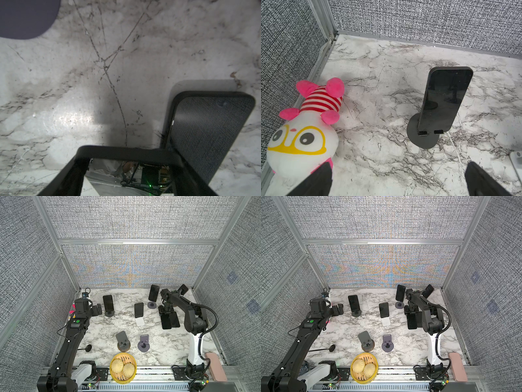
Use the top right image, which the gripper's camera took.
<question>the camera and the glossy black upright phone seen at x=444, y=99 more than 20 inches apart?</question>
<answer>nope</answer>
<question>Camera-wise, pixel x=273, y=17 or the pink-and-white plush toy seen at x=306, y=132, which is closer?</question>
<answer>the pink-and-white plush toy seen at x=306, y=132</answer>
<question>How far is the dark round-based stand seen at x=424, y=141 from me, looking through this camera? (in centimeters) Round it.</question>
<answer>~34 centimeters</answer>
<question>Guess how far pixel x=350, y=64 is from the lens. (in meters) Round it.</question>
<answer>~0.44 meters</answer>
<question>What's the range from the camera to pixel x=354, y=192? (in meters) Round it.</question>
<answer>~0.29 meters</answer>
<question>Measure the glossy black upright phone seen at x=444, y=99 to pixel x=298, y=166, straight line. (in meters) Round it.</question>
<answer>~0.28 meters</answer>
